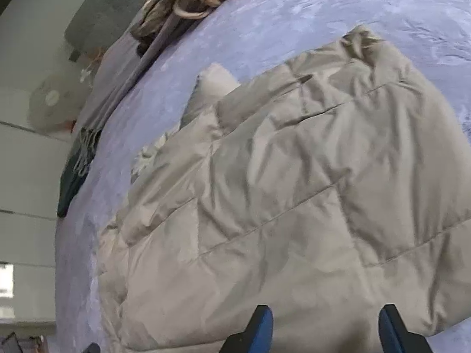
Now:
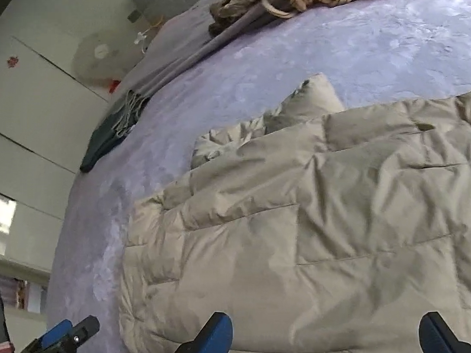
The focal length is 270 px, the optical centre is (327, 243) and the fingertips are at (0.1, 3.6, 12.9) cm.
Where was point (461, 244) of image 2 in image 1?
[347, 192]
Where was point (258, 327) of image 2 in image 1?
[181, 323]
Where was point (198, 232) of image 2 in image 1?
[136, 245]
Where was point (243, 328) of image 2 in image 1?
[172, 327]
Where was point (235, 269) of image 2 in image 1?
[159, 273]
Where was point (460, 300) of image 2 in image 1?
[360, 258]
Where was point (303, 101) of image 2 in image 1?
[198, 95]
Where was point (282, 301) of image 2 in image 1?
[192, 294]
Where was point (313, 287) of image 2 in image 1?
[213, 274]
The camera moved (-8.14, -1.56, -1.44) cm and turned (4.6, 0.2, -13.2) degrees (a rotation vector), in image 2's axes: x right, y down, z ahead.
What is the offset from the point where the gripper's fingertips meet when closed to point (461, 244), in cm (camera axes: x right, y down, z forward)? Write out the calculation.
In image 1: (347, 192)
Lens distortion: too large to triangulate
Depth by eye ≈ 18.0 cm
Right of the camera ≈ 9.8 cm
Down from the camera ≈ 0.1 cm
Offset = (right, down, depth) - fingertips = (9.8, 0.1, 18.0) - (0.1, 3.6, 12.9) = (9.7, -3.5, 5.1) cm
Is that point where the fingertips would close? no
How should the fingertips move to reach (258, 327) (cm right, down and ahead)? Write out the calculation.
In image 1: (181, 323)
Lens distortion: too large to triangulate
Depth by eye ≈ 20.5 cm
Right of the camera ≈ -5.5 cm
Down from the camera ≈ 6.7 cm
Offset = (right, down, depth) - fingertips = (-5.5, 6.7, 20.5) - (0.1, 3.6, 12.9) = (-5.6, 3.1, 7.6) cm
Is that point where the fingertips would close? no
